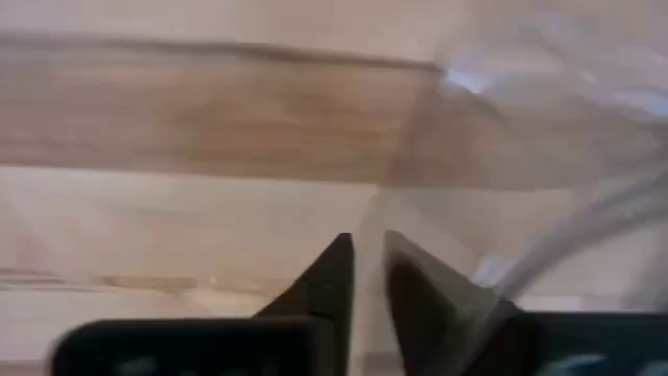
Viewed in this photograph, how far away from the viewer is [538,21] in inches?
3.92

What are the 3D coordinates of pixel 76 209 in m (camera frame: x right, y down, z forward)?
(-0.086, 0.007, 0.109)

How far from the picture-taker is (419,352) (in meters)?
0.075

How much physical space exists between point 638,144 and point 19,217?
22.1 centimetres

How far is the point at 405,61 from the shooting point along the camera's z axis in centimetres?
10.3

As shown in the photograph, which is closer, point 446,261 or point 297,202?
point 297,202

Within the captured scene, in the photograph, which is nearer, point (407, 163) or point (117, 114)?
point (117, 114)

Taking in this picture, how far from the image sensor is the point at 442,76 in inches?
4.25

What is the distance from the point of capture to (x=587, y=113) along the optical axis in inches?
4.76

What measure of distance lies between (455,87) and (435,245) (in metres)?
0.063

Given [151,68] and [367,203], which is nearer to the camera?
[151,68]

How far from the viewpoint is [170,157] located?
105mm

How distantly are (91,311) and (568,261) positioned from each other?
0.650ft

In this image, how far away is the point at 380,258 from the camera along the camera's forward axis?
0.138 m

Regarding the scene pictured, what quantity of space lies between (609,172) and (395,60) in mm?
101

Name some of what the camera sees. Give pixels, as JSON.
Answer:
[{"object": "clear rectangular plastic bin", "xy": [543, 178]}]

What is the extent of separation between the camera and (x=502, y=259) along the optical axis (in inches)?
5.77

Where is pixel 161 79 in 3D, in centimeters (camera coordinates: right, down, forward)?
(-5.1, -3.1, 9.6)
